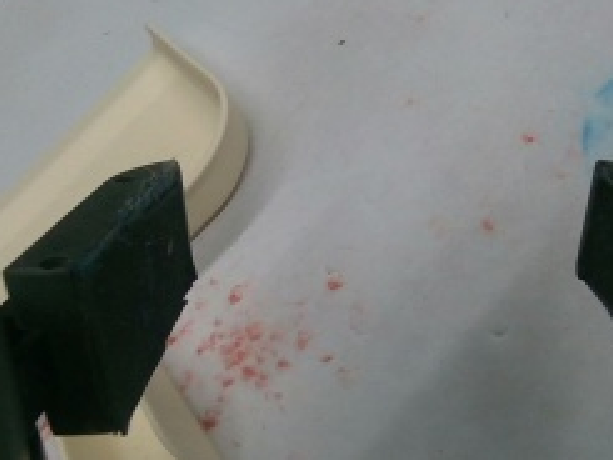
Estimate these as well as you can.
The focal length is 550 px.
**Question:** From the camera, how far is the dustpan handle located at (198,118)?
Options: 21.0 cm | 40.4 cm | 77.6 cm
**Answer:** 21.0 cm

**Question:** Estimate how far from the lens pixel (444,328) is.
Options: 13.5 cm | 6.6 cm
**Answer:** 13.5 cm

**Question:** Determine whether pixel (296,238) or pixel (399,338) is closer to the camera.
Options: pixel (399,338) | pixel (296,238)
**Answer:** pixel (399,338)

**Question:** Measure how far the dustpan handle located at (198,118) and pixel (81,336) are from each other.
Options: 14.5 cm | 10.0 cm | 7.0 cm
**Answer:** 14.5 cm

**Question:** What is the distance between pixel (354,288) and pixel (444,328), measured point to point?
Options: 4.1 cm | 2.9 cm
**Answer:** 2.9 cm

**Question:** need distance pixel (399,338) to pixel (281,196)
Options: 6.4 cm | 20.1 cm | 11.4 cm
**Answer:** 6.4 cm

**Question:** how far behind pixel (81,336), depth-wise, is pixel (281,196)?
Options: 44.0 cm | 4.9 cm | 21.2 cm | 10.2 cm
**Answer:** 10.2 cm

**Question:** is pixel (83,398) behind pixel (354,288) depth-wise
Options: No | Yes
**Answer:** No

